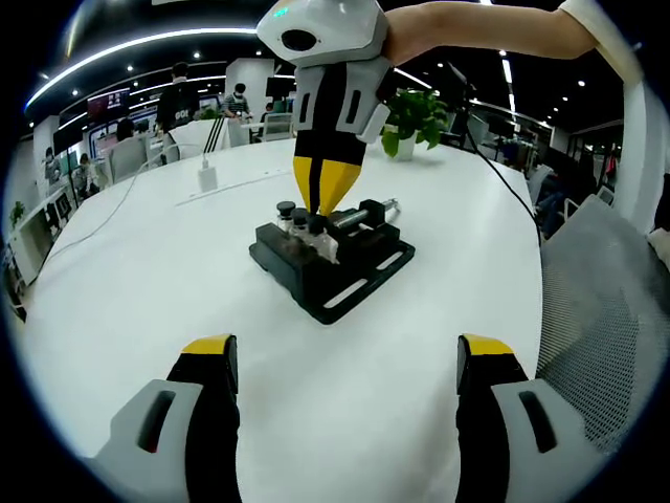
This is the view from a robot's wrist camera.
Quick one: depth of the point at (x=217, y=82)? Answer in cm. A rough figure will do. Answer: 397 cm
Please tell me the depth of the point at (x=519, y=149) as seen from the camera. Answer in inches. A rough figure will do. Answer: 113 in
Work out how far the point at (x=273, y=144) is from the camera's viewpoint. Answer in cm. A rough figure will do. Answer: 101 cm
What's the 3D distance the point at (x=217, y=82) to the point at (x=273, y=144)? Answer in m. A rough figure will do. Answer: 5.63 m
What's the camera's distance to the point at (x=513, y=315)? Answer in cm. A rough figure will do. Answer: 18 cm
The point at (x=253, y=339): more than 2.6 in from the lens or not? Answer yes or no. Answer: yes
